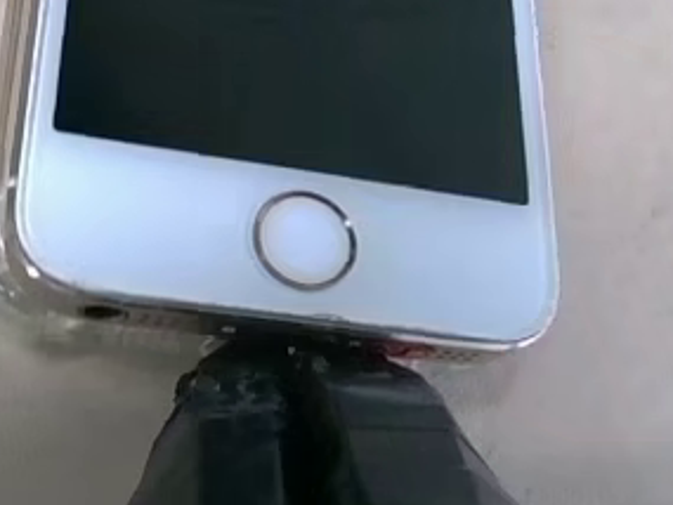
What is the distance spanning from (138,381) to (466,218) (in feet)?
0.130

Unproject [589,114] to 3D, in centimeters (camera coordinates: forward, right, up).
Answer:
(13.0, 3.3, 1.8)

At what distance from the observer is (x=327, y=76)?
0.333 feet

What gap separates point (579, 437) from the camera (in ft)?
0.379

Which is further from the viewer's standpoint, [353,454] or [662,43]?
[662,43]

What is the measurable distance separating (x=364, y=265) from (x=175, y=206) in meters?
0.021

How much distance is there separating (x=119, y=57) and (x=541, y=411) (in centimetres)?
6.3

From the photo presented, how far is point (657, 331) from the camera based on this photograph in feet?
0.411

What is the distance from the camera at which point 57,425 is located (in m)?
0.089

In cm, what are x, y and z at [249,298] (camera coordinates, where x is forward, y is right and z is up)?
(9.0, -0.9, -0.4)

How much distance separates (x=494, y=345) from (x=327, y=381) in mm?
31

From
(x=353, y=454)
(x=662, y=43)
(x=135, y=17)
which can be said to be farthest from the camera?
(x=662, y=43)

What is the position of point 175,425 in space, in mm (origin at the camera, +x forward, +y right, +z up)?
(73, -13, -14)

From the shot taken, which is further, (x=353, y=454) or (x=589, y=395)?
(x=589, y=395)

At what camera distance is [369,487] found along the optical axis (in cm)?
6.7

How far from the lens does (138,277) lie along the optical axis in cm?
8.6

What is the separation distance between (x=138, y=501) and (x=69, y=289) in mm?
24

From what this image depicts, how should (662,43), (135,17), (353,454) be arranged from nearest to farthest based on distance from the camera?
(353,454) < (135,17) < (662,43)

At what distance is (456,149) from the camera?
107 millimetres

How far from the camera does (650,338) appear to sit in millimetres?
125

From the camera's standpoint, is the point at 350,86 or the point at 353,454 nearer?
the point at 353,454

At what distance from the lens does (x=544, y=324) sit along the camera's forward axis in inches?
4.21
